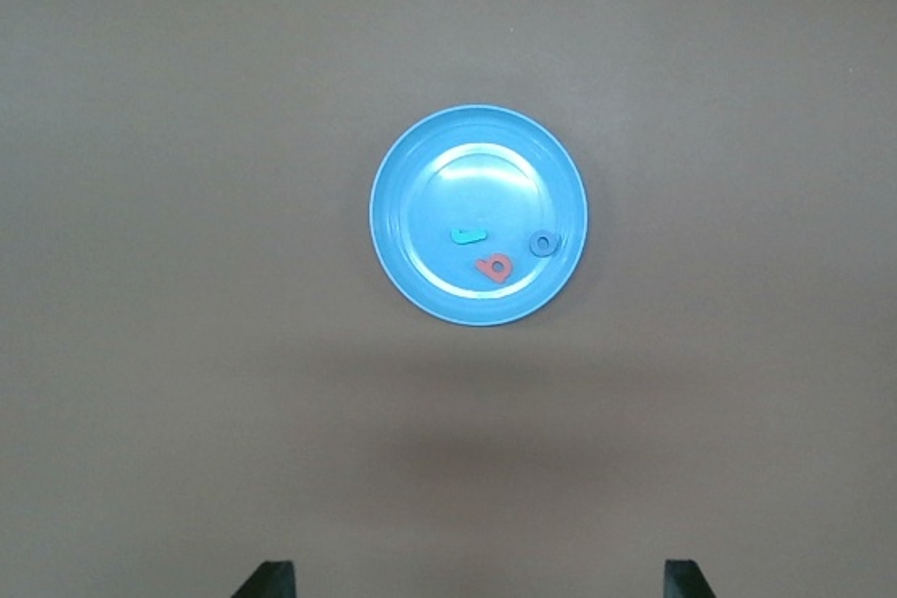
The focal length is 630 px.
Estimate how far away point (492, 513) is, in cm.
64.5
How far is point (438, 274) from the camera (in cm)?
59.2
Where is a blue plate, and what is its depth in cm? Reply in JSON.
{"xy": [478, 205], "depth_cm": 58.2}
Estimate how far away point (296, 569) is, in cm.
65.8
